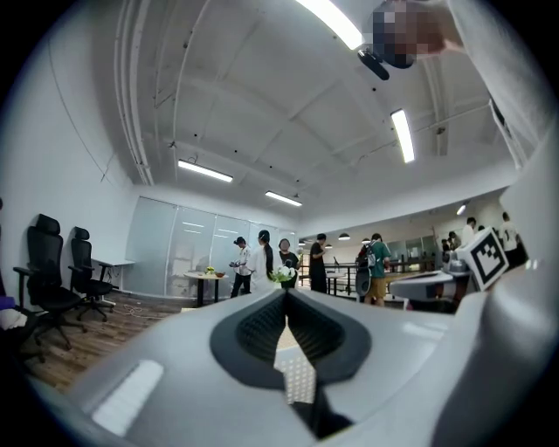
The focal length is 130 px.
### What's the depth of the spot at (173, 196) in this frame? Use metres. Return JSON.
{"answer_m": 2.813}

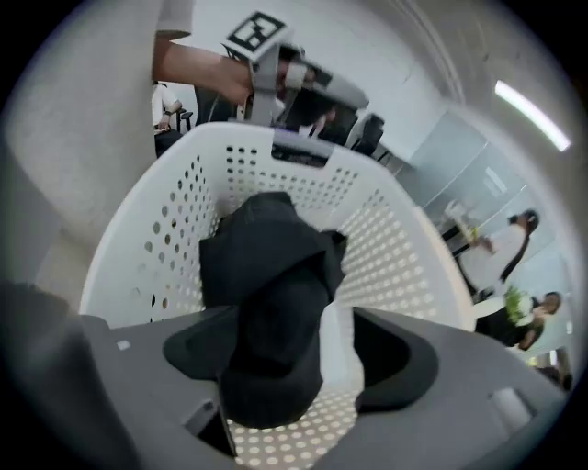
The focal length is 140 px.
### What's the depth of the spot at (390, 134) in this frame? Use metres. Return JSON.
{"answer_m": 1.998}

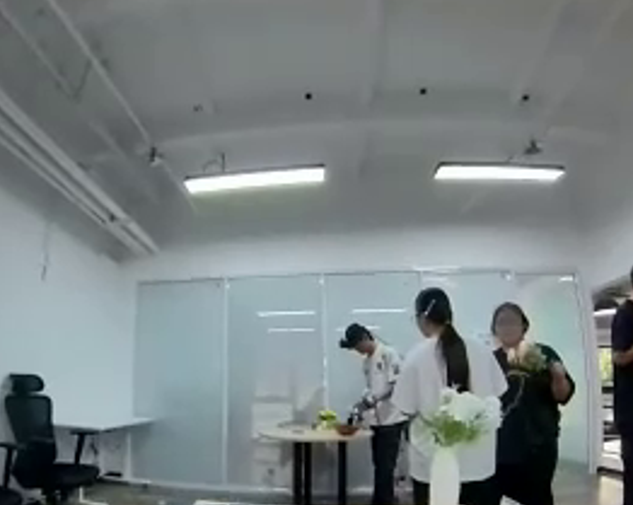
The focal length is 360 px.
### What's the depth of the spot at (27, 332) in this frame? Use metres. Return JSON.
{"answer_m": 2.196}

